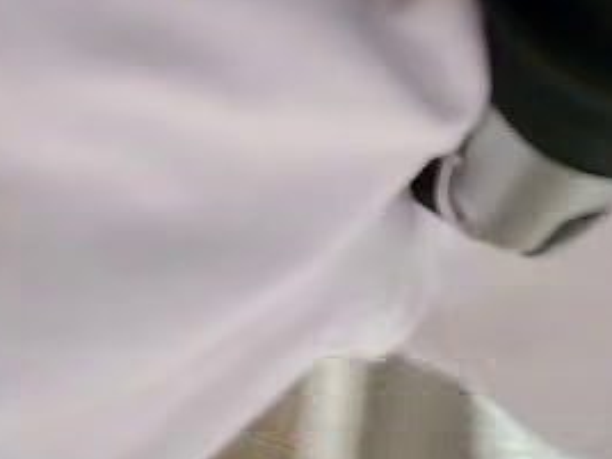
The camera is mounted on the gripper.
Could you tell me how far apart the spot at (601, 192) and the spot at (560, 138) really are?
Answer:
~12 millimetres
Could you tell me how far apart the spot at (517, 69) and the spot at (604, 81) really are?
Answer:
~11 millimetres
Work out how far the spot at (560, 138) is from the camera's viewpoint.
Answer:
87 millimetres or so.
